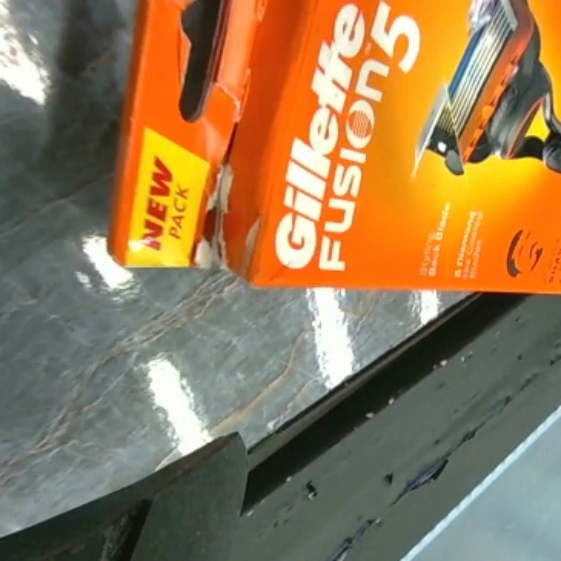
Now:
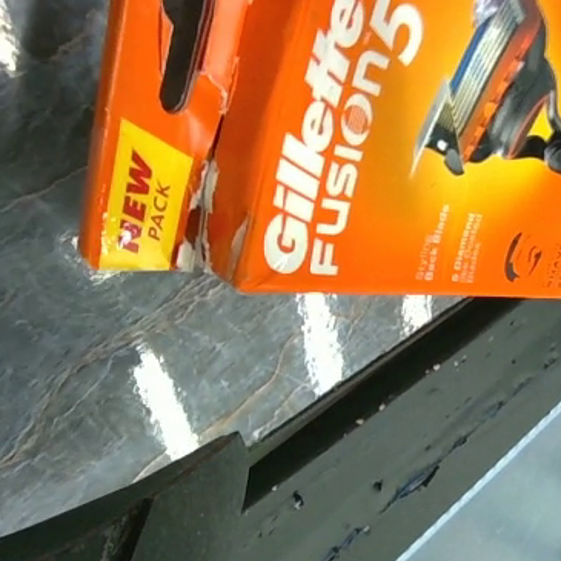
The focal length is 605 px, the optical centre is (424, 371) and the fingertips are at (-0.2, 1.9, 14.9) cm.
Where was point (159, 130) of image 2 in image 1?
[178, 137]
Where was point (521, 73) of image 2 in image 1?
[517, 76]
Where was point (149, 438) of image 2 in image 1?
[165, 432]
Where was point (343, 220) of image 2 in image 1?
[349, 219]
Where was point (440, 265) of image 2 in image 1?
[443, 261]
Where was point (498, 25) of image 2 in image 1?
[493, 32]
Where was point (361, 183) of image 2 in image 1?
[366, 184]
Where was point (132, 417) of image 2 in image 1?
[154, 408]
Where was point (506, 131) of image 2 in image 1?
[503, 132]
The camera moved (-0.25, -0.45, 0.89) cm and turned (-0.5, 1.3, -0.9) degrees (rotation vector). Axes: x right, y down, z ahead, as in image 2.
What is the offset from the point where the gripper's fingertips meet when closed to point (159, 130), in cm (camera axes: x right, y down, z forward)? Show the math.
Match in image 1: (178, 137)
Lens distortion: small
Without the rotation = (178, 137) rotated by (0.5, -1.3, 0.9) degrees = (165, 125)
Disparity in x = 165 − 159 = 6 px, too small to triangulate
Estimated depth ≈ 10.8 cm
Right of the camera = (x − centre x) × depth / focal length = (159 − 424) × 10.8 / 605 = -4.7 cm
Down from the camera = (y − centre y) × depth / focal length = (130 − 371) × 10.8 / 605 = -4.3 cm
From the fingertips = (right, down, depth) − fingertips = (-4.7, -4.3, 10.8) − (-0.2, 1.9, 14.9) = (-4.5, -6.2, -4.1) cm
Between the fingers? no
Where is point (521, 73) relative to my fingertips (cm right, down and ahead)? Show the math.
Match in image 1: (517, 76)
Lens distortion: small
Without the rotation = (517, 76) rotated by (0.5, -1.3, 0.9) degrees = (508, 72)
Disparity in x = 508 − 521 = -13 px
Pixels from centre = 508 − 424 = 84 px
Depth = (focal length × move right − pixels from centre × move ahead) / disparity = (605 × (-0.25) − 84 × 0.89) / (-13) = (-151.25 − 74.76) / (-13) = -226.01 / (-13) = 17.4 cm
Right of the camera = (x − centre x) × depth / focal length = (521 − 424) × 17.4 / 605 = 2.8 cm
Down from the camera = (y − centre y) × depth / focal length = (73 − 371) × 17.4 / 605 = -8.6 cm
From the fingertips = (right, down, depth) − fingertips = (2.8, -8.6, 17.4) − (-0.2, 1.9, 14.9) = (3.0, -10.5, 2.5) cm
Between the fingers? no
